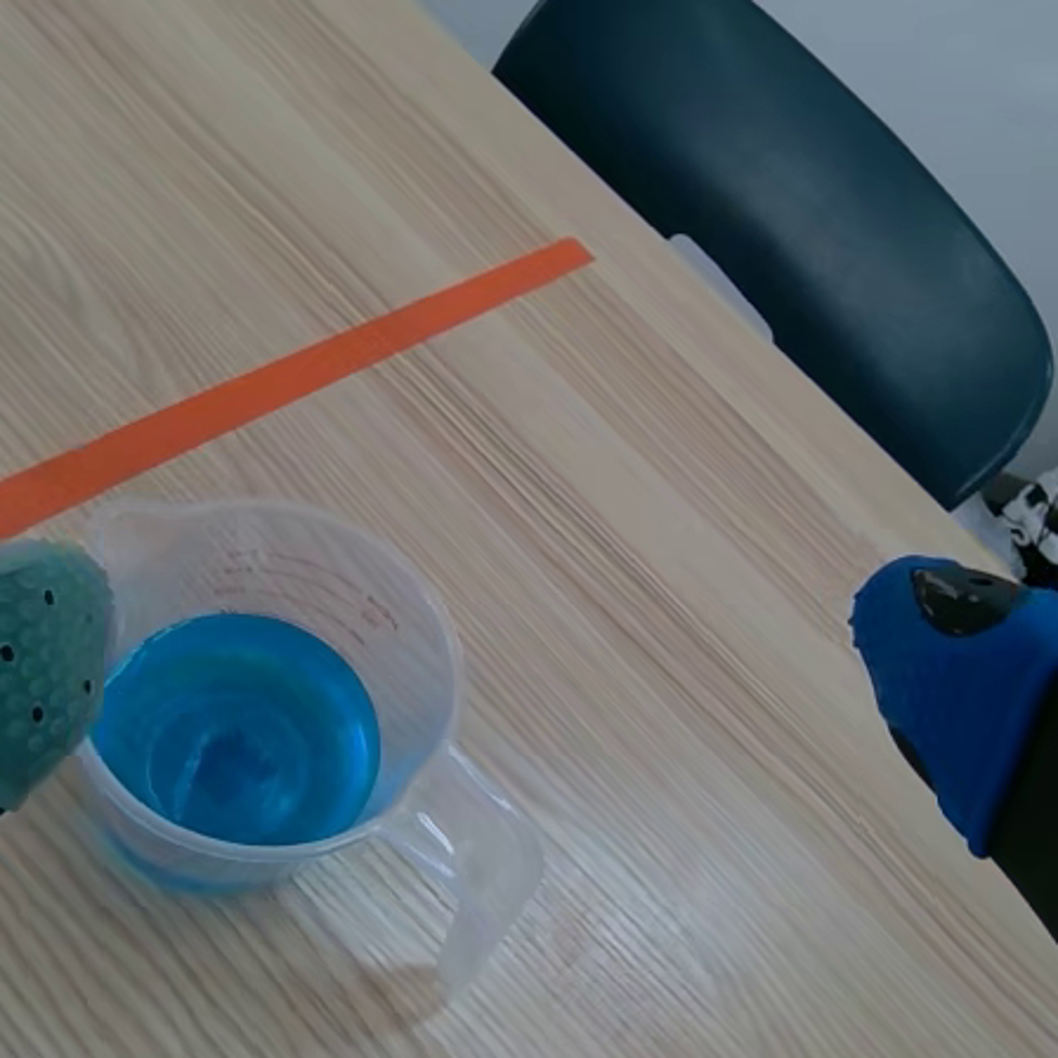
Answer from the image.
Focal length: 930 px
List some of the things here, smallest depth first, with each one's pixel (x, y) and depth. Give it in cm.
- clear plastic measuring cup: [312, 570], 25.6 cm
- dark teal chair: [709, 119], 60.0 cm

